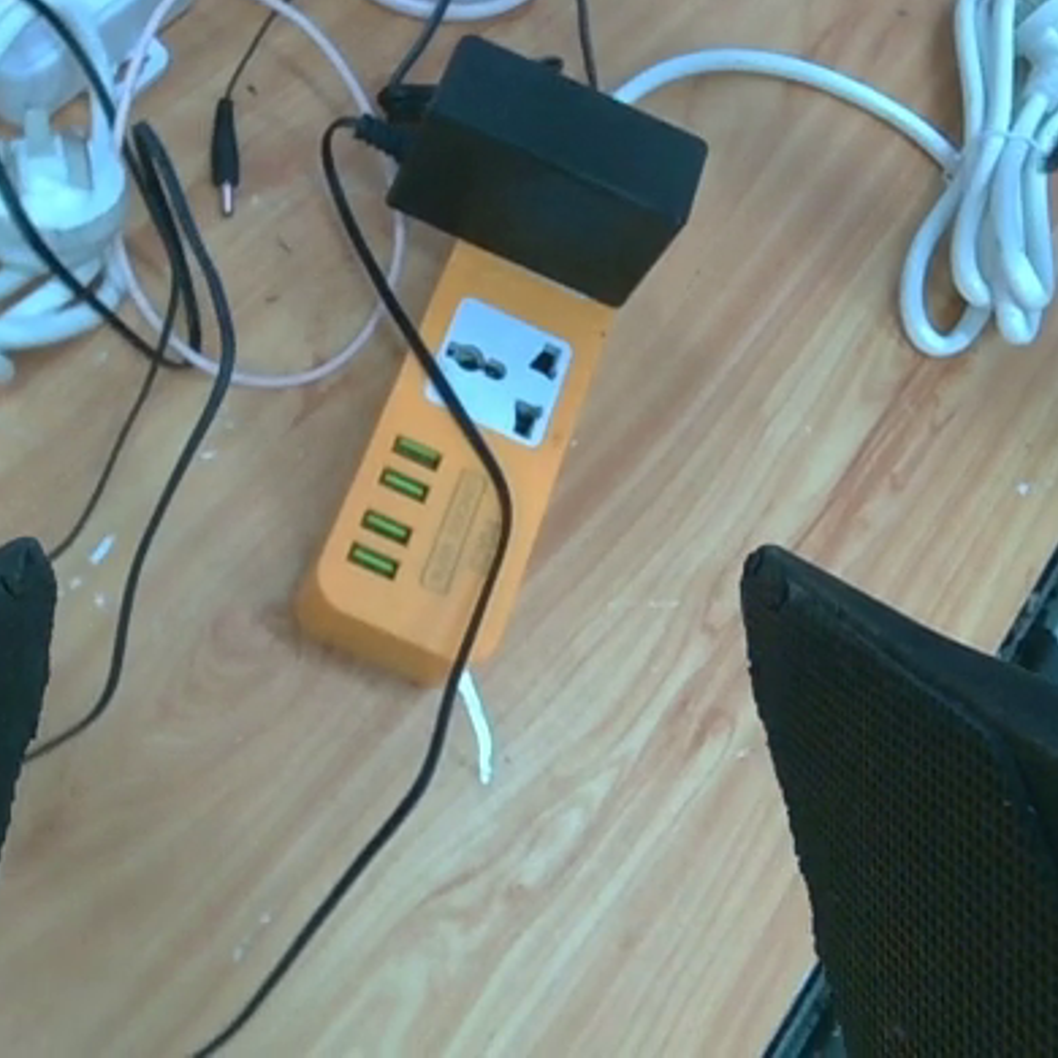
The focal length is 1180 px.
Q: If detections are sorted by top-left-origin y in descending order, which comes first, the black adapter plug or the orange socket strip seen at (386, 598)?
A) the black adapter plug
B) the orange socket strip
A: B
Q: To crop away whatever lies beyond the black adapter plug, on the side opposite the orange socket strip, which edge of the image would you trim, right or left?
A) right
B) left
A: A
Q: If a spotlight sweeping sideways lit the orange socket strip first and then the black adapter plug, which way was it moving, right or left?
A) right
B) left
A: A
